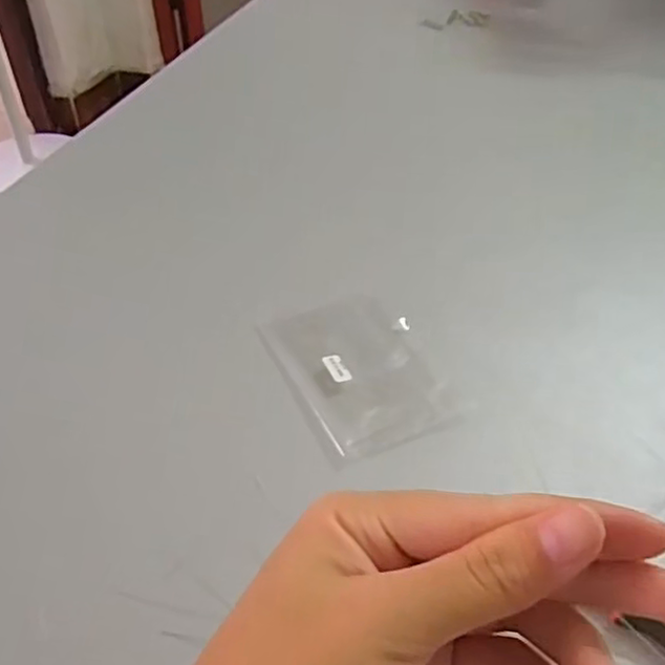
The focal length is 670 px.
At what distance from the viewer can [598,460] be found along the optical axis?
1.065 feet

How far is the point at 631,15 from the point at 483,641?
0.748 meters

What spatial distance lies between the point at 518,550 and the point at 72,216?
1.501 ft

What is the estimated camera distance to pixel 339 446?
1.055 feet

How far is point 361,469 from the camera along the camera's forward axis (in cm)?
31.2

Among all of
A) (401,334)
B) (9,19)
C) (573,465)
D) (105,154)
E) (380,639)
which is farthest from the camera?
(9,19)

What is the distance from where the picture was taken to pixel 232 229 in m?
0.583

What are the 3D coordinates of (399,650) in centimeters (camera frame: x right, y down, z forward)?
(1.5, 6.9, 14.7)

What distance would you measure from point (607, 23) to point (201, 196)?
477 millimetres

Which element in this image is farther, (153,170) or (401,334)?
(153,170)

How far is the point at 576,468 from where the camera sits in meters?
0.323

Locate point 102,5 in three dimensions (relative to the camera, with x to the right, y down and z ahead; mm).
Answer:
(-646, -917, 1893)

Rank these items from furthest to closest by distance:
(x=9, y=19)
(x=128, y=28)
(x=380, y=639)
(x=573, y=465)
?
(x=128, y=28)
(x=9, y=19)
(x=573, y=465)
(x=380, y=639)

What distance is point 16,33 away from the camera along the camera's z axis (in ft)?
5.872

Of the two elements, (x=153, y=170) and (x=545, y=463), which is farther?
(x=153, y=170)

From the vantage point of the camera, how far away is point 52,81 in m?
1.899

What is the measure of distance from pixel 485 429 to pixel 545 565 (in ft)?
0.622

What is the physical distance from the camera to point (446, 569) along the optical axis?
15.3 centimetres

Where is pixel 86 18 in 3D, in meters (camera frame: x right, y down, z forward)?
(-0.683, -0.872, 1.873)

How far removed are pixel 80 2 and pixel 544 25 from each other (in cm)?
155.8

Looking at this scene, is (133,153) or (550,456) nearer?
(550,456)

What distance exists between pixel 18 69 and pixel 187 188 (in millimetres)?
1592

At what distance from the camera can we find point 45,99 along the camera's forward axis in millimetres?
1928
